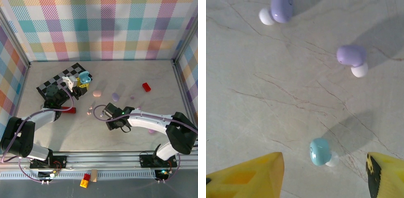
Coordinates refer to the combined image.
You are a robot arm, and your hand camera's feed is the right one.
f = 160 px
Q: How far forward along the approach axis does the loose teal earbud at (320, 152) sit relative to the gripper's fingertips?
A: about 24 mm
